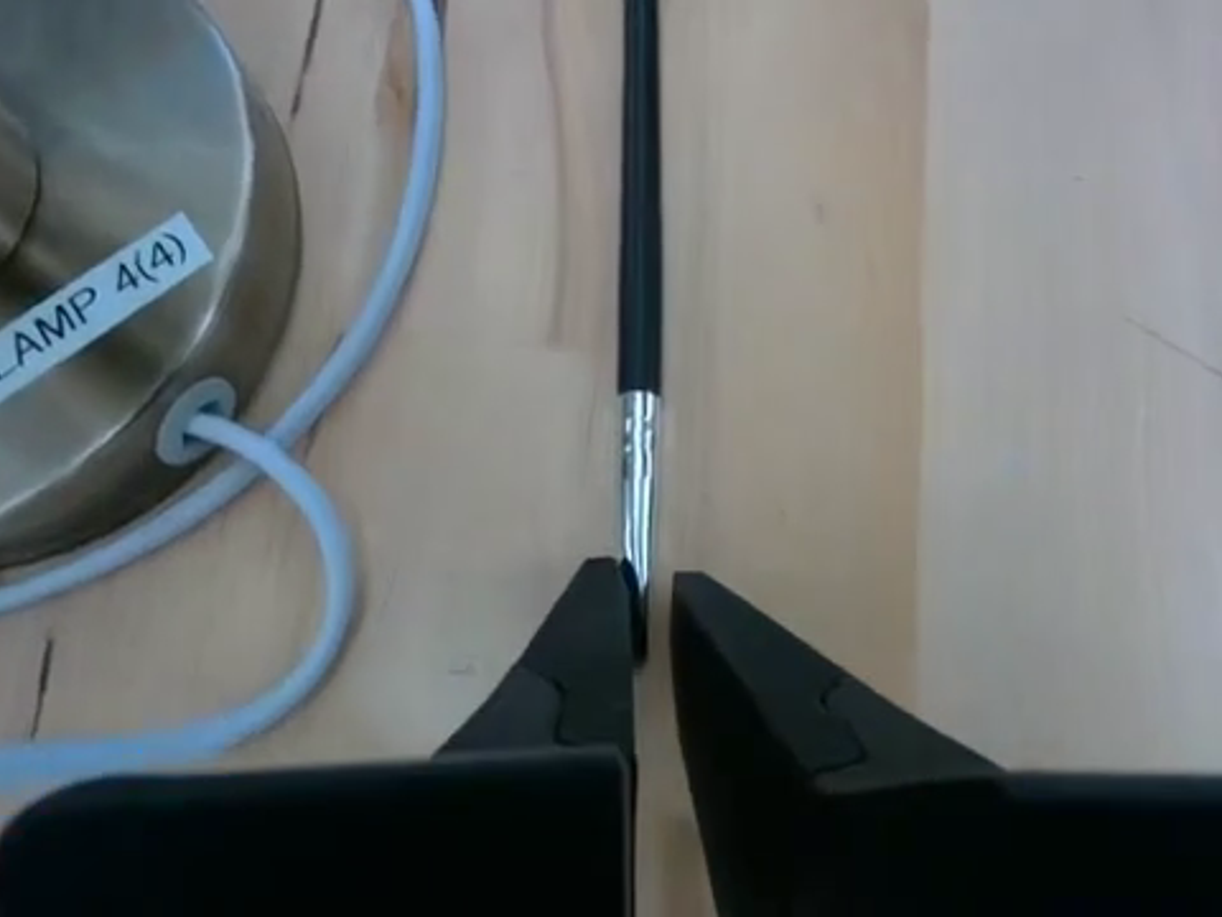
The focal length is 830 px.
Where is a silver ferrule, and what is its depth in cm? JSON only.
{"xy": [637, 480], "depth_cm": 9.4}
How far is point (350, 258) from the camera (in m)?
0.099
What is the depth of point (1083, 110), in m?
0.098
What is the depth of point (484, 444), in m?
0.096
